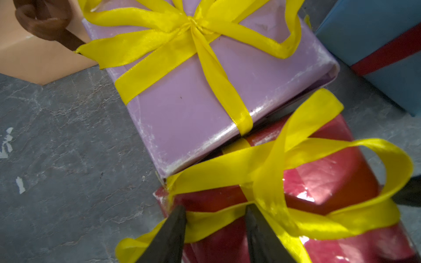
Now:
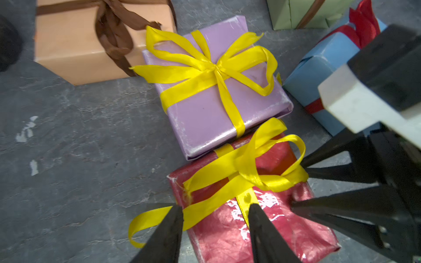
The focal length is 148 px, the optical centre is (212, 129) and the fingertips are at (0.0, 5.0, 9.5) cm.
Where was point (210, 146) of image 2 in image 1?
[196, 159]
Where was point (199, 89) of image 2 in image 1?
[171, 65]
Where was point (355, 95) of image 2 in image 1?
out of view
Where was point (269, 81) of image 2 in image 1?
[293, 28]
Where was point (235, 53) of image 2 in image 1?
out of view
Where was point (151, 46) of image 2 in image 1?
[88, 8]
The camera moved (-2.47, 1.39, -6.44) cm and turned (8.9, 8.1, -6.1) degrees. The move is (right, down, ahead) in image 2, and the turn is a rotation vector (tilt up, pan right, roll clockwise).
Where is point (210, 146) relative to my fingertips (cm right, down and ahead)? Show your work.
Same point in image 1: (196, 159)
Lens distortion: small
With the camera's turn undone = (196, 159) rotated by (-8.9, -8.1, 6.1) degrees = (168, 182)
Disparity in x = 168 − 210 = -42 px
Pixels from centre = 168 − 212 = -44 px
Depth = (focal length × move right − pixels from centre × move ahead) / disparity = (148 × (-2.47) − (-44) × (-6.44)) / (-42) = (-365.56 − 283.36) / (-42) = -648.92 / (-42) = 15.5 cm
Right of the camera = (x − centre x) × depth / focal length = (210 − 212) × 15.5 / 148 = -0.2 cm
Down from the camera = (y − centre y) × depth / focal length = (146 − 129) × 15.5 / 148 = 1.8 cm
From the fingertips = (right, down, depth) − fingertips = (-0.2, 1.8, 15.5) − (0.0, 5.0, 9.5) = (-0.2, -3.2, 6.0) cm
Between the fingers? no
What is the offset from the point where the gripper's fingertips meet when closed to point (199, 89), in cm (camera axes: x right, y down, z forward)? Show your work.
Same point in image 1: (171, 65)
Lens distortion: small
With the camera's turn undone = (171, 65) rotated by (-8.9, -8.1, 6.1) degrees = (156, 84)
Disparity in x = 156 − 199 = -43 px
Pixels from centre = 156 − 212 = -56 px
Depth = (focal length × move right − pixels from centre × move ahead) / disparity = (148 × (-2.47) − (-56) × (-6.44)) / (-43) = (-365.56 − 360.64) / (-43) = -726.2 / (-43) = 16.9 cm
Right of the camera ≈ -1.4 cm
Down from the camera ≈ -4.3 cm
From the fingertips = (right, down, depth) − fingertips = (-1.4, -4.3, 16.9) − (0.0, 5.0, 9.5) = (-1.4, -9.3, 7.4) cm
Between the fingers? no
